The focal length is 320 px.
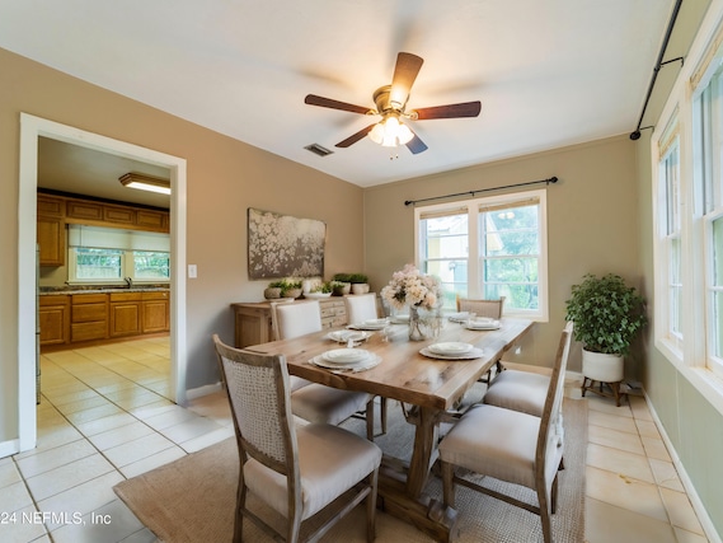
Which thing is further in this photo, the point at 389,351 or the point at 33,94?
the point at 33,94

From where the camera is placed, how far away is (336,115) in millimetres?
2864

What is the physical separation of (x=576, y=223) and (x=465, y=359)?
110 inches

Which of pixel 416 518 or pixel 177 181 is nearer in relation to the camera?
pixel 416 518

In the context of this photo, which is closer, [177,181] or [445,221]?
[177,181]

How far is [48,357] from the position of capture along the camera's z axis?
471cm

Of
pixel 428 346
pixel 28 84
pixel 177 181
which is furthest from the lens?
pixel 177 181

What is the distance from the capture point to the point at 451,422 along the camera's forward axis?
2166 millimetres

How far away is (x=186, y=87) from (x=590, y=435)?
4.05 meters

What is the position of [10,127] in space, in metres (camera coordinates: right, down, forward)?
(-2.31, -0.95, 2.22)

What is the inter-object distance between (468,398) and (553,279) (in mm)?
1758

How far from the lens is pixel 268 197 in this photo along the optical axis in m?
3.78

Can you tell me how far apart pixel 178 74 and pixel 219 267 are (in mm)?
1693

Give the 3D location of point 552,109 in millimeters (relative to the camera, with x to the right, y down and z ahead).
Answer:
(1699, -1430, 2713)

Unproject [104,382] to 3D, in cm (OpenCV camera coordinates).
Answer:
(-282, 123, 365)

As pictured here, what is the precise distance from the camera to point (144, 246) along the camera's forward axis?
260 inches

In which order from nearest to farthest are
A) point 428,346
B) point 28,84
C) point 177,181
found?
point 428,346 < point 28,84 < point 177,181

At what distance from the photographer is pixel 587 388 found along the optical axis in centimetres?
290

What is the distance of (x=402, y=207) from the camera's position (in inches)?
187

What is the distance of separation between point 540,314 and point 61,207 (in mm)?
7252

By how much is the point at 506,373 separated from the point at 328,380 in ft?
4.65

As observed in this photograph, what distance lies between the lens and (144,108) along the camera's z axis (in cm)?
280

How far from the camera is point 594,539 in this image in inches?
53.4
